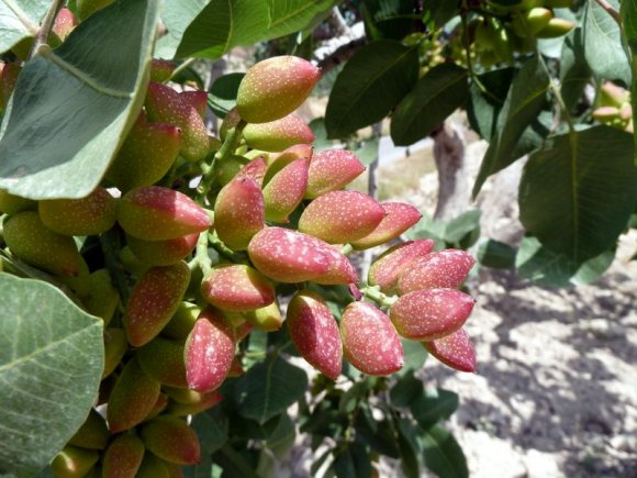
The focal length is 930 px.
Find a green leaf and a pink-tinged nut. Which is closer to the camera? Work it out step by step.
Green leaf: pixel (515, 118), depth ~ 39.6 cm
Pink-tinged nut: pixel (160, 213), depth ~ 25.0 cm
Depths: 25.0 < 39.6
Closer: pink-tinged nut
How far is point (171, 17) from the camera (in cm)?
31.9
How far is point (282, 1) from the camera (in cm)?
29.3
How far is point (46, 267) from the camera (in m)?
0.261
